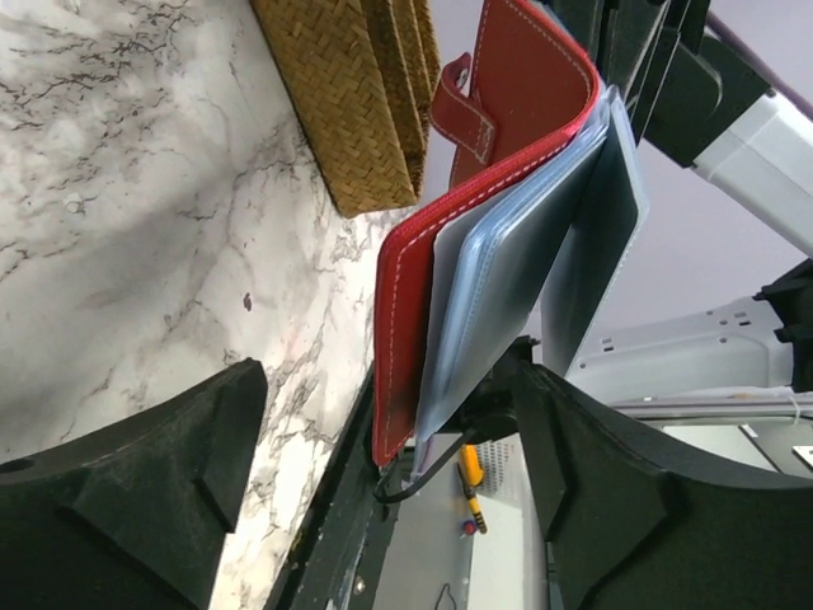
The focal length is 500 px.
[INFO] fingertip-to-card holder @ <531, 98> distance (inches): 3.9
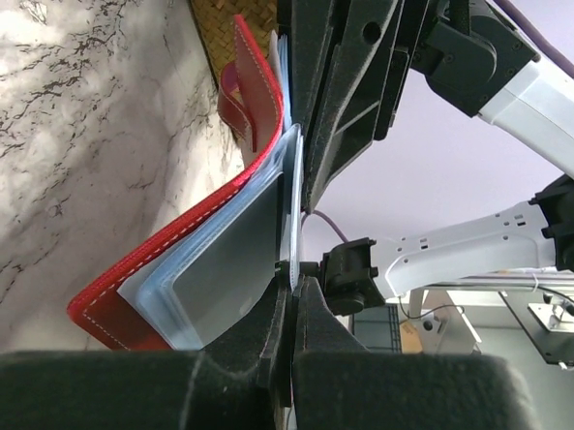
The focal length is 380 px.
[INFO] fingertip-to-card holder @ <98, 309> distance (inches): 2.8
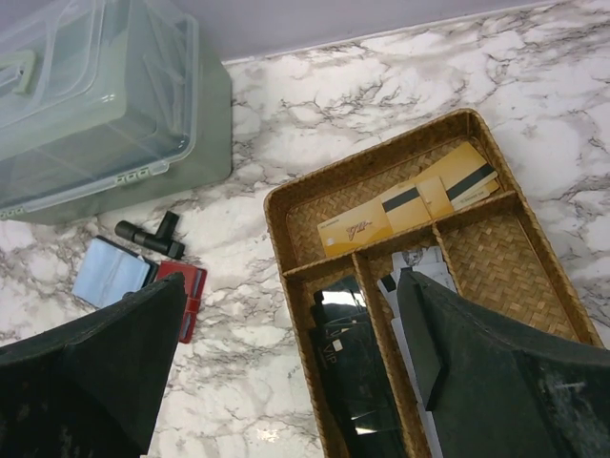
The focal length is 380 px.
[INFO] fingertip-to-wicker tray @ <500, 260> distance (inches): 12.2
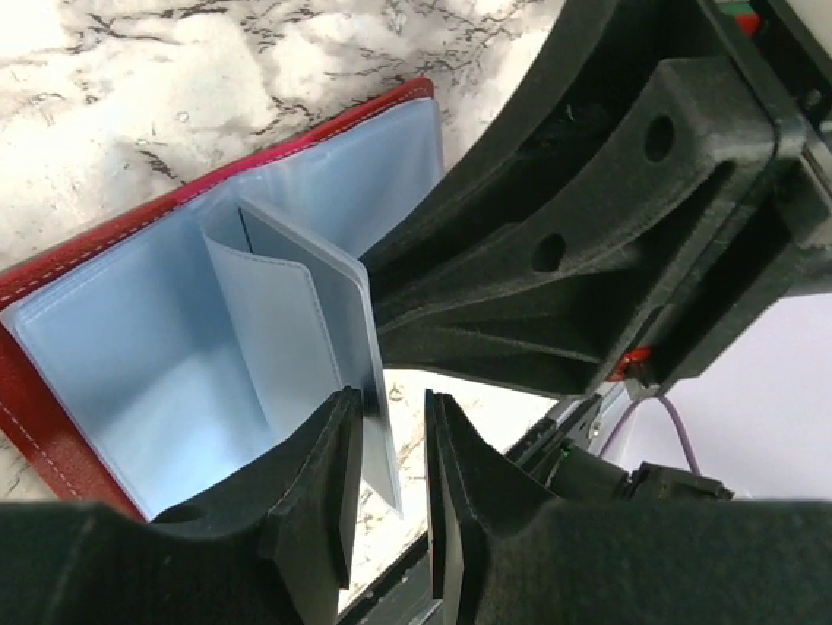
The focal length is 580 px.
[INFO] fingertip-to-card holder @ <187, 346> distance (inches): 2.2
